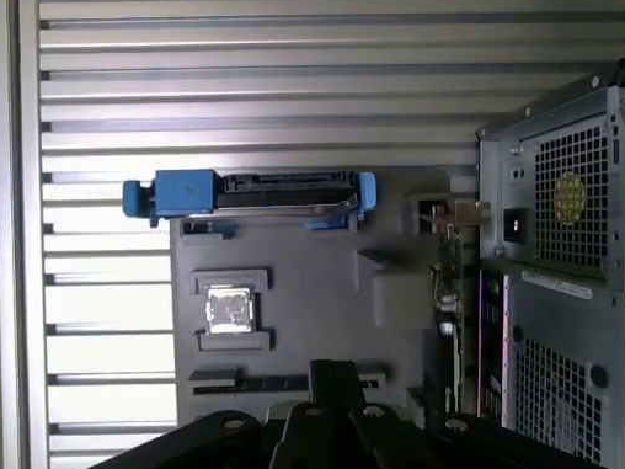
> What is the distance between point (608,138) and point (525,408), measured point to point? I need it in cm. Round it. Digits only.
17
> depth from camera for the ram seen at (445,296)
I need it in cm. Round it. Digits only.
31
> What is the range offset of point (33,11) behind point (608,138)? I need it in cm. Round it. Digits only.
14
